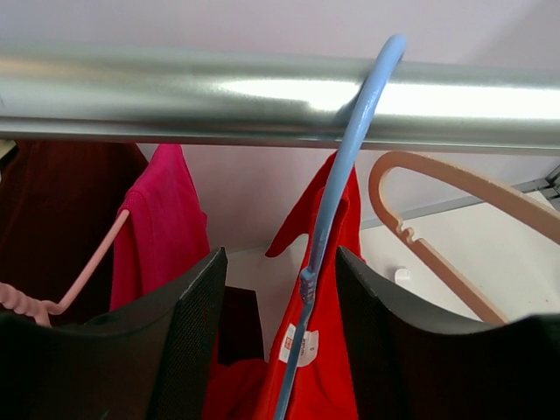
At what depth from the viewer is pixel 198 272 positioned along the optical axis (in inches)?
4.35

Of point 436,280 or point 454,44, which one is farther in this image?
point 436,280

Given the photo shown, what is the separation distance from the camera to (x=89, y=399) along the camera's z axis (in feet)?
0.172

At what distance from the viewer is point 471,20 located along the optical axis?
38.6 cm

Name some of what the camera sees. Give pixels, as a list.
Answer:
- rail (175, 96)
- empty wooden hanger (455, 184)
- red t-shirt (337, 368)

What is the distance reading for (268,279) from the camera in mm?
625

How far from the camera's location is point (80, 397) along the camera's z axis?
0.164 ft

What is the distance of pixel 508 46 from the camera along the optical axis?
17.19 inches

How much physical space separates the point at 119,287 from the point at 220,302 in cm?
10.5

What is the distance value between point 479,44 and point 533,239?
19.42 inches

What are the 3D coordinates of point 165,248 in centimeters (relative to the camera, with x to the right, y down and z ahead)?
(-8.9, 2.7, 26.0)

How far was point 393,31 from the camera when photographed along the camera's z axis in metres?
0.367

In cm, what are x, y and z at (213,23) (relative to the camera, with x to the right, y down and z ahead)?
(-6.2, -16.9, 30.2)

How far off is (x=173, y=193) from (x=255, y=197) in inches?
9.99

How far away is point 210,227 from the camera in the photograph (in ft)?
1.840

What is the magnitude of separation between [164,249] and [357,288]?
19.0 centimetres

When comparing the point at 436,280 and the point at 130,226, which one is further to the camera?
the point at 436,280

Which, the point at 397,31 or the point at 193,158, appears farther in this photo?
the point at 193,158
